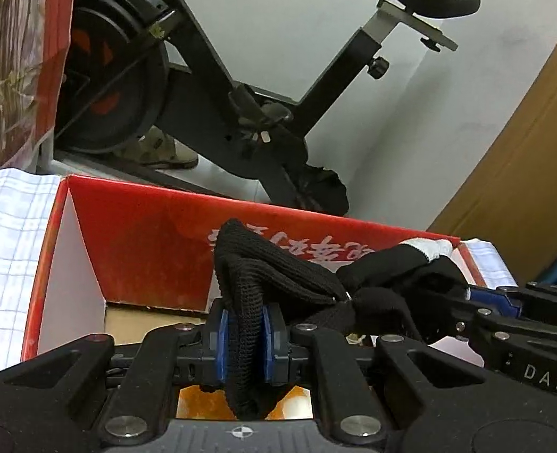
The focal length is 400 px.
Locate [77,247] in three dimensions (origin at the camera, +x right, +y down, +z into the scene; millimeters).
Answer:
(-116, 13, 209)

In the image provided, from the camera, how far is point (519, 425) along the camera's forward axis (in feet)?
0.179

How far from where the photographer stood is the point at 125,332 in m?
0.275

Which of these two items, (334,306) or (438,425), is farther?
(334,306)

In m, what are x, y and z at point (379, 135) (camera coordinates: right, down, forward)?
(0.339, -0.300, 1.275)

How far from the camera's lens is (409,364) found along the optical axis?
0.266 ft

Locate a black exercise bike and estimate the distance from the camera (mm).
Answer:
(209, 65), 863 mm

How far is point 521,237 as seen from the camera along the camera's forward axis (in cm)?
71.8

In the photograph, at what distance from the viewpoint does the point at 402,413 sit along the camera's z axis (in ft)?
0.238

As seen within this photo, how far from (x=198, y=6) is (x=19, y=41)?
602mm

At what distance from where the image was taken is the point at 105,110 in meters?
0.932

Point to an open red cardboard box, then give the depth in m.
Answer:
(156, 227), 0.229 m

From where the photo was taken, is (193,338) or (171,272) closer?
(193,338)

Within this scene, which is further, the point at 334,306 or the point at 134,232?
the point at 134,232

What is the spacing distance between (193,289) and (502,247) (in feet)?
2.317

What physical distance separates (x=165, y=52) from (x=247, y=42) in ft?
1.028

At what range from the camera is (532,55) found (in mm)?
606

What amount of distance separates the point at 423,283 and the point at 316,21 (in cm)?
103.9

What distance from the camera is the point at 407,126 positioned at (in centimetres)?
109.9
